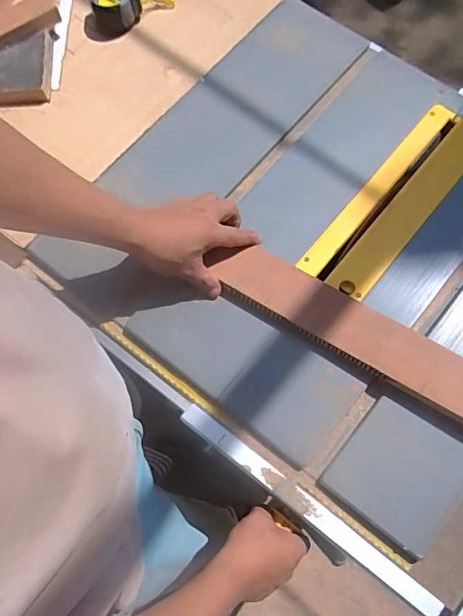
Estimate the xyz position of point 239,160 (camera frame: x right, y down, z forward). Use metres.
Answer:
(0.013, -0.200, 0.677)

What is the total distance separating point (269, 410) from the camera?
51.4cm

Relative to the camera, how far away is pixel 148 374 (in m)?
0.561

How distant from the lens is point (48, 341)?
277 mm

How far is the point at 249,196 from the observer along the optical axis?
0.643 m

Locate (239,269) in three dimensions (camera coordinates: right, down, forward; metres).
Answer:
(0.011, -0.043, 0.572)

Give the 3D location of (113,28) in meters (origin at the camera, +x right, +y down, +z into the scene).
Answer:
(-0.177, -0.416, 0.776)

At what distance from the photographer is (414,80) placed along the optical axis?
2.316ft

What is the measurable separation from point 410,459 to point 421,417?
0.165 feet

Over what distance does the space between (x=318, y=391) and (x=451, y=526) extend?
1.039 meters

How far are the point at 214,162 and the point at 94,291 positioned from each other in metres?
0.252

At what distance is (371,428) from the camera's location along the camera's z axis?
50.5 centimetres

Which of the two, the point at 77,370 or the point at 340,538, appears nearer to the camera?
the point at 77,370

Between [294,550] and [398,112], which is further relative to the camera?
[398,112]

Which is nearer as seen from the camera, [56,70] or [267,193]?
[267,193]

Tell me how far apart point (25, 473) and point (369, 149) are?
59.8 centimetres

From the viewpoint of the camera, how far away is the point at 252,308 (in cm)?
56.8

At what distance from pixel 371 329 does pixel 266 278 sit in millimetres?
140

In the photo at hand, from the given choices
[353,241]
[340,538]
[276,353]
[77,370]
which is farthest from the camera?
[353,241]

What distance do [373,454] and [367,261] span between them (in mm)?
246

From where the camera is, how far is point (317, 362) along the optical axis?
0.532 m

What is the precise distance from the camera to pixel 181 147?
691mm

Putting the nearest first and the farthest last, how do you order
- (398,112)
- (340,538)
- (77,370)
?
1. (77,370)
2. (340,538)
3. (398,112)
